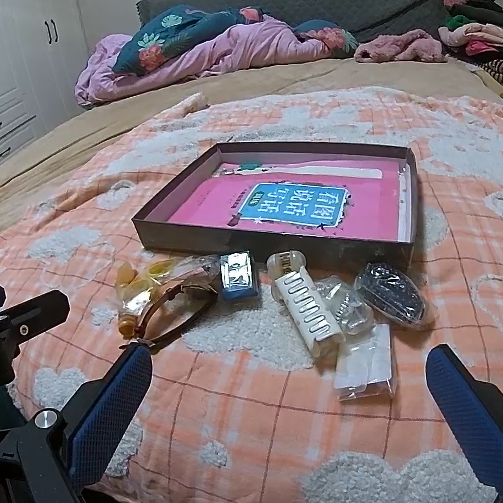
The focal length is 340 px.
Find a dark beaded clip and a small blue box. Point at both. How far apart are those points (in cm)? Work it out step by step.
Dark beaded clip: pixel (395, 293), depth ≈ 26.0 cm
Small blue box: pixel (240, 274), depth ≈ 30.0 cm
Difference in the image plane ≈ 12.9 cm
Depth difference = 30.0 - 26.0 = 4.0 cm
Distance = √(difference in the image plane² + depth difference²) = √(12.9² + 4.0²) = 13.5 cm
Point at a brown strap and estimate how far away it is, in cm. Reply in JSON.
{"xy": [175, 313], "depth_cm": 30.4}
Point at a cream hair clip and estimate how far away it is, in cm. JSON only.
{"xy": [306, 309], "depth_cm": 25.2}
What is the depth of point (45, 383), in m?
0.255
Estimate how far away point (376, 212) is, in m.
0.381
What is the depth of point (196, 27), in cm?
135.7
